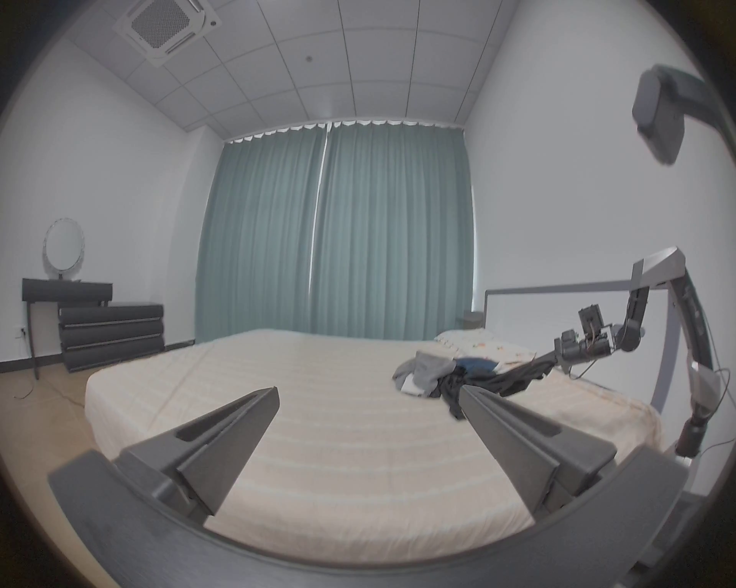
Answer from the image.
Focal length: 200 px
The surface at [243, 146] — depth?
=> ~2.09 m
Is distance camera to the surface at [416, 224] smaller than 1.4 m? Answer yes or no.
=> no
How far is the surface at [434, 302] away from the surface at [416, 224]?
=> ~0.82 m
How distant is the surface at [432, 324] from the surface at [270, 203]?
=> ~2.25 m
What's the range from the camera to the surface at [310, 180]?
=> ~2.02 m
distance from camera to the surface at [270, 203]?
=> ~2.04 m
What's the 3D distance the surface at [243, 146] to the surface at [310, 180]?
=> ~1.32 m
